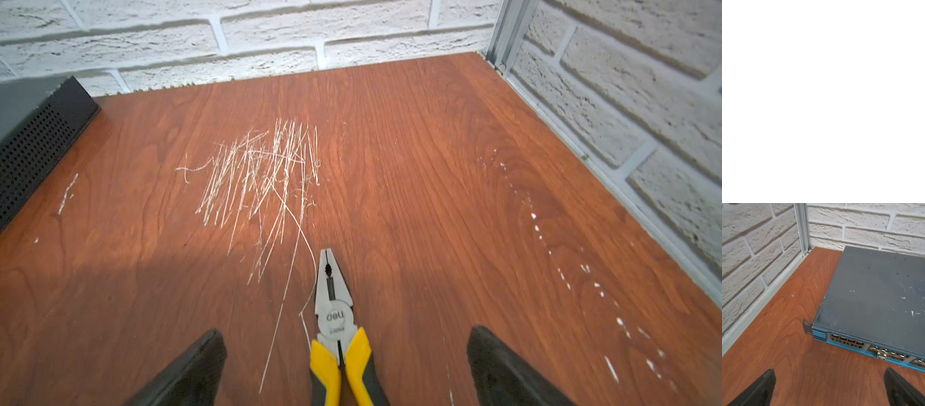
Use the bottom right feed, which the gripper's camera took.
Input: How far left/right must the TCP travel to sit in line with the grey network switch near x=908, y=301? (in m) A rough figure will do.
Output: right: 0.15 m
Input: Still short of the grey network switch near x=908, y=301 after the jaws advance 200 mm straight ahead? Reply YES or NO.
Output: NO
